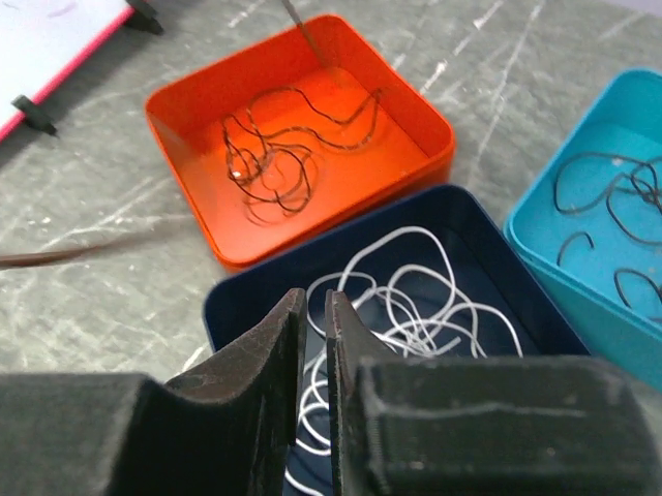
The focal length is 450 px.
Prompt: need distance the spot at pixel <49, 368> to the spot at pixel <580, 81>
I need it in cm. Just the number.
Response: 49.0

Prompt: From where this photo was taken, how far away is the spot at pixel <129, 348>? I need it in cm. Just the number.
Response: 32.0

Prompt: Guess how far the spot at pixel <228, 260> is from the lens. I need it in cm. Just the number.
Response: 27.9

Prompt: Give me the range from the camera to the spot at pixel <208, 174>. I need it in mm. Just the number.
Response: 384

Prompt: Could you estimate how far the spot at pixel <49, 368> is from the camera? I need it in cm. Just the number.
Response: 32.0

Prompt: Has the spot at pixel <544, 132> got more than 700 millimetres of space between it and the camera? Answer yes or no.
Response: No

